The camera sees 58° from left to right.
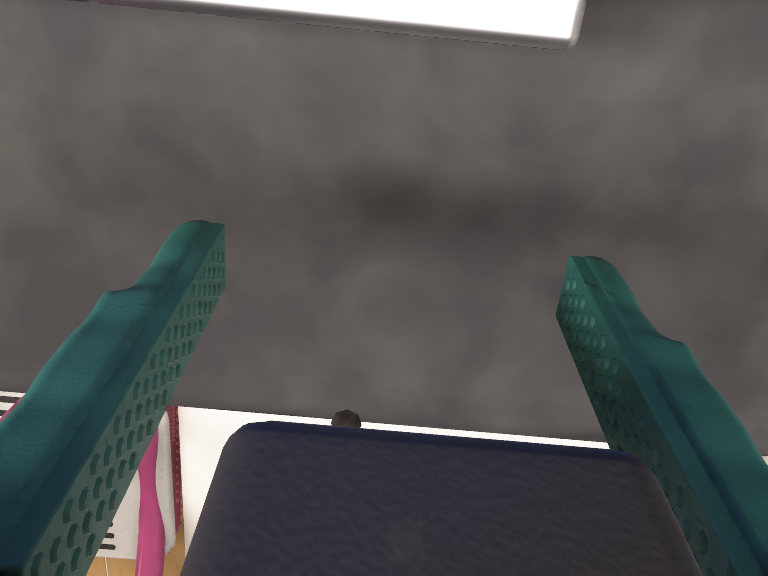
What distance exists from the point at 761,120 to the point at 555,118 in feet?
0.239

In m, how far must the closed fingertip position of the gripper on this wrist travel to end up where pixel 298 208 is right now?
0.107

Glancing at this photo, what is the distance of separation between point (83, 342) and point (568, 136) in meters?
0.191

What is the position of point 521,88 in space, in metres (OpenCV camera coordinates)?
(0.048, -0.070, 0.244)

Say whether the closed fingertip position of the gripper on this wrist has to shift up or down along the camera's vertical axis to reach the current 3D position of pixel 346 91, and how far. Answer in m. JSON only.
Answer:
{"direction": "up", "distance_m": 0.065}

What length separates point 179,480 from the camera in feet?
4.083

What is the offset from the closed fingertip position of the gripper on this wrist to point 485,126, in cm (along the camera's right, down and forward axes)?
(3.4, -5.4, 8.2)

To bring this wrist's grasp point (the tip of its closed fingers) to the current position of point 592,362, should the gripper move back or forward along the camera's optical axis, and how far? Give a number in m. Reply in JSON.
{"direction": "back", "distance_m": 0.026}

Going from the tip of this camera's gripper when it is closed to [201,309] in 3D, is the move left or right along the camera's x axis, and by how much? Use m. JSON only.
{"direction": "left", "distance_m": 0.040}

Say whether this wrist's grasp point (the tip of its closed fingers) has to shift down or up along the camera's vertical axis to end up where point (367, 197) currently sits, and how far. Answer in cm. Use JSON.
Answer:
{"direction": "up", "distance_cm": 3.0}

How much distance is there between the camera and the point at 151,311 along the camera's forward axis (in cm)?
12.4

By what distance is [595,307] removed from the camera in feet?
0.471

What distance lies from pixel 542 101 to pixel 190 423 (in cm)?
68.8

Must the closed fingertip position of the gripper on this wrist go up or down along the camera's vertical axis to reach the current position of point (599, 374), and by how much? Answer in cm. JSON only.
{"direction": "down", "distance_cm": 2.1}

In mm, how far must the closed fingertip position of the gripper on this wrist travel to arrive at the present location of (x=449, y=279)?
112

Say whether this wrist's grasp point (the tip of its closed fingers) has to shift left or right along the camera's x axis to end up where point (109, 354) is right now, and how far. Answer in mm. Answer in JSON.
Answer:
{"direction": "left", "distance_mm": 46}

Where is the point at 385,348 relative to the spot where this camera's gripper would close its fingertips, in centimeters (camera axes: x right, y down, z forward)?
(-0.2, 3.0, 12.5)

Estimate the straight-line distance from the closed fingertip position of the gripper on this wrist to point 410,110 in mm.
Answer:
99

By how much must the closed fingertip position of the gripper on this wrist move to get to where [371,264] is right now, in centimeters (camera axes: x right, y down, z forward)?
(-0.8, -0.5, 10.7)

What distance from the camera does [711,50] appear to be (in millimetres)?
238
